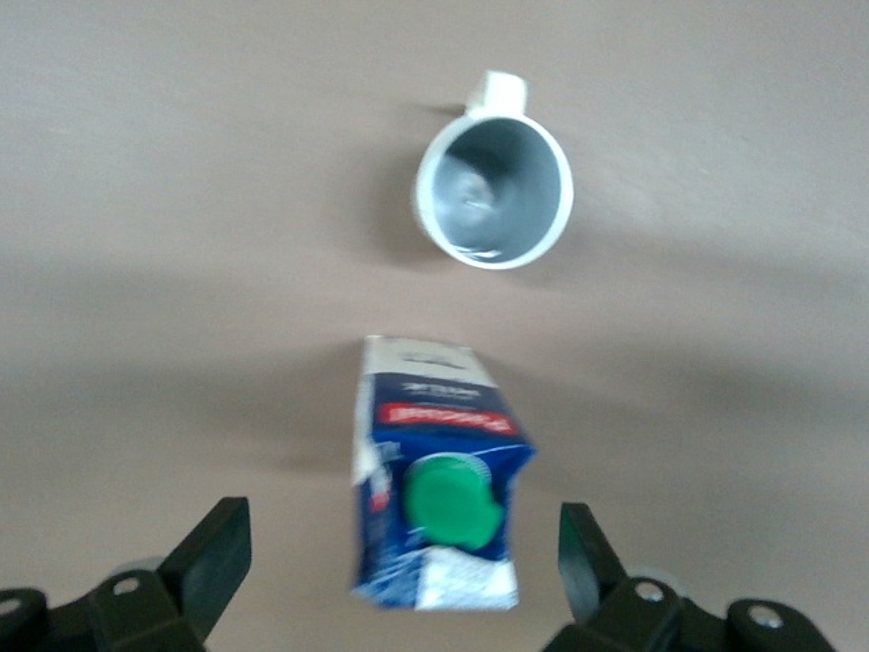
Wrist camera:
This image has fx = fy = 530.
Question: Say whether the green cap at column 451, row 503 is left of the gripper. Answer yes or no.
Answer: no

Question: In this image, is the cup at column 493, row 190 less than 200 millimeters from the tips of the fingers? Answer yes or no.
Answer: no

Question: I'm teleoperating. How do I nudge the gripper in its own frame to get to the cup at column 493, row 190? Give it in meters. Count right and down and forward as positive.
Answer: [0.049, -0.144, 0.228]

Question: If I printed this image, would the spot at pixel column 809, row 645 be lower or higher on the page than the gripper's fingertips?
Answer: lower

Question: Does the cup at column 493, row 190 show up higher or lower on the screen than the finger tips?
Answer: higher

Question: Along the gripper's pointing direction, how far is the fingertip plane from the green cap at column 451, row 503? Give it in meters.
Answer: 0.057

